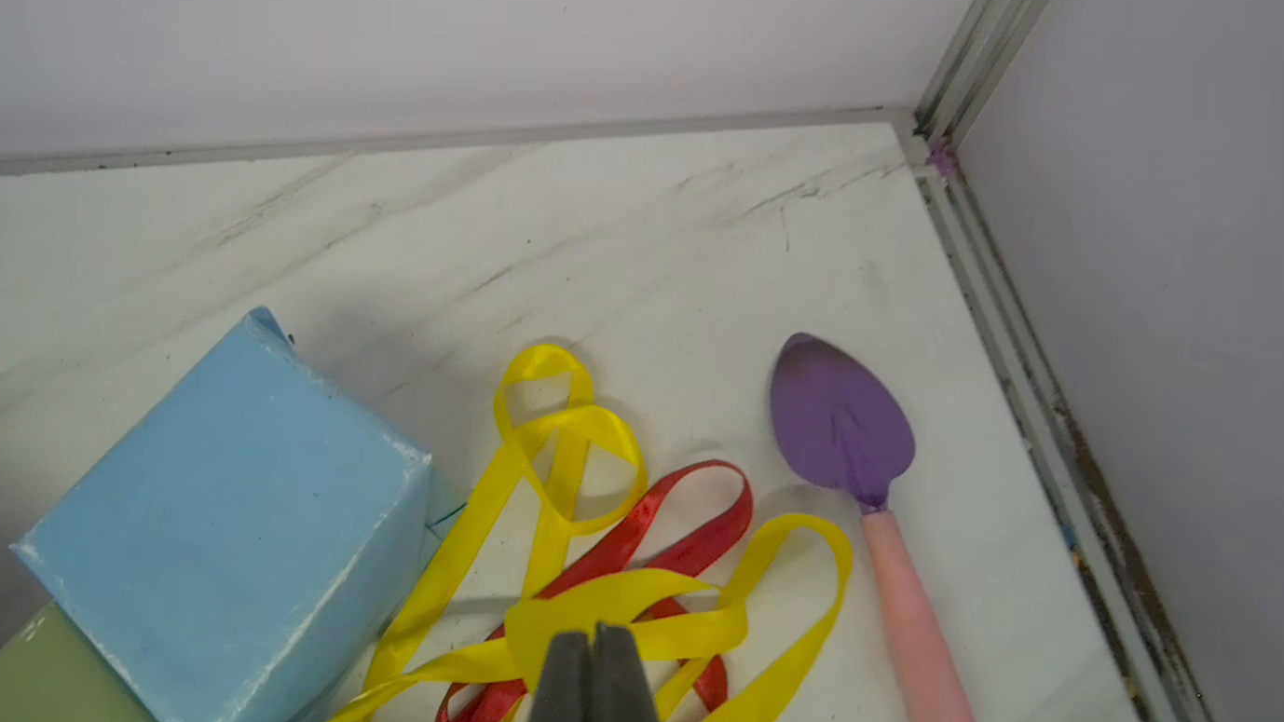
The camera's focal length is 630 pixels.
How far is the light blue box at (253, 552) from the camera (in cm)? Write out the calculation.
True size ~ 14.1 cm
Edges: (131, 430), (356, 655)
Apparent size = sqrt((356 - 131)**2 + (655 - 430)**2) = 318 px
Depth = focal length * true size / apparent size = 630 * 14.1 / 318 = 27.9 cm
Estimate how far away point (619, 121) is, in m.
0.510
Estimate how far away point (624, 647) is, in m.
0.087
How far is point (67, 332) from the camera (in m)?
0.407
